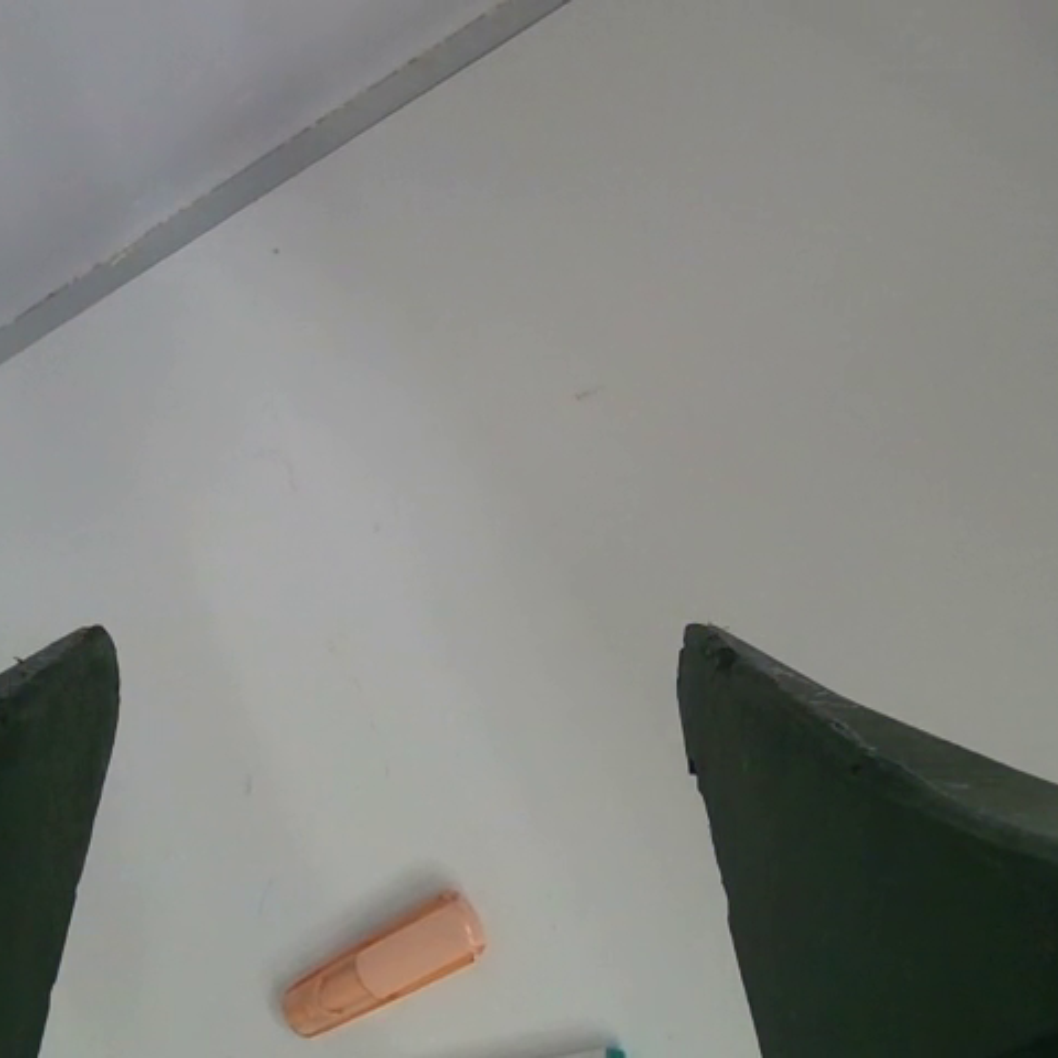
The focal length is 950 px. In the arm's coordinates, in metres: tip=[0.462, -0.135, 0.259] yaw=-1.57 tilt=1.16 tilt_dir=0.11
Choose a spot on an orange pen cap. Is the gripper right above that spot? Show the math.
Orange pen cap: pixel (433, 942)
Going straight down, the gripper lands at: (555, 732)
Gap right in the picture: about -0.049 m
Gap up in the picture: about -0.078 m
Picture right, in the arm's axes = (cos(yaw), sin(yaw)) = (cos(-1.57), sin(-1.57)) = (0.001, -1.000)
Picture up, in the arm's axes = (-sin(yaw), cos(yaw)) = (1.000, 0.001)
Move = gap right * picture right + gap up * picture up = -0.049 * (0.001, -1.000) + (-0.078) * (1.000, 0.001) = (-0.078, 0.049) m
Goal = tip + move = (0.462, -0.135) + (-0.078, 0.049) = (0.384, -0.086) m
Length of the move = sqrt((-0.078)^2 + 0.049^2) = 0.092 m
Lined up (within 0.02 m)? 0.092 >= 0.02, so no
